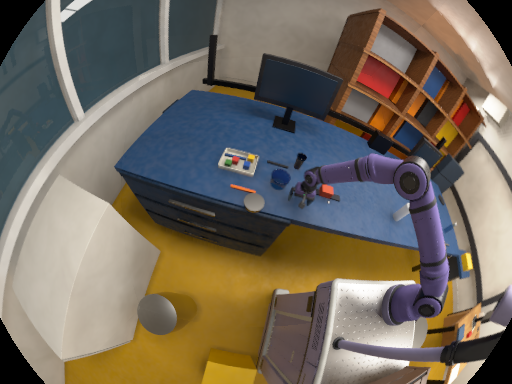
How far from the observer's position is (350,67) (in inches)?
60.55

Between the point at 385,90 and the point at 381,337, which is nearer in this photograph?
the point at 381,337

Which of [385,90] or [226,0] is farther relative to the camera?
[226,0]

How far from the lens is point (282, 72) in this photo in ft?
3.03

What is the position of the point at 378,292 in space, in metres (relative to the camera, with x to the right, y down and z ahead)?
(0.501, 0.411, 0.491)

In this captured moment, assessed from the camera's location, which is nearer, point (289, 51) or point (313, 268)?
point (313, 268)

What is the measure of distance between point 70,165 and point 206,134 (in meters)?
1.18

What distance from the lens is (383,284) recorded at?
51.3 centimetres

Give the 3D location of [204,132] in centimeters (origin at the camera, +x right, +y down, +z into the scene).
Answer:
(-34.7, -40.1, 107.6)

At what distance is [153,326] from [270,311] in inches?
33.10

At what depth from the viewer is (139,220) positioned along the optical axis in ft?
4.61

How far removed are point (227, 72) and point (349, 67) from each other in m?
2.80

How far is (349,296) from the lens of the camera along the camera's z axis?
479mm

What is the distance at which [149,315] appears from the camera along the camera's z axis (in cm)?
56.5

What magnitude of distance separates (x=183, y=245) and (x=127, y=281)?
2.039ft

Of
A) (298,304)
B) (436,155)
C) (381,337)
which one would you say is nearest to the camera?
(381,337)

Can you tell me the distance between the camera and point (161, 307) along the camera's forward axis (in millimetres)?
609

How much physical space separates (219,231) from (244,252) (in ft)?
1.39

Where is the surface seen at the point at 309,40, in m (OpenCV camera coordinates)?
(1.066, -3.018, 2.359)

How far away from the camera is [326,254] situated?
155.2cm

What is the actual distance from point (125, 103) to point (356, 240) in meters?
2.88

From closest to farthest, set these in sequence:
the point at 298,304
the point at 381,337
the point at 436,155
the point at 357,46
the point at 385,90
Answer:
the point at 381,337
the point at 298,304
the point at 436,155
the point at 357,46
the point at 385,90

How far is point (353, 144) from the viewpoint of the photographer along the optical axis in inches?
53.40
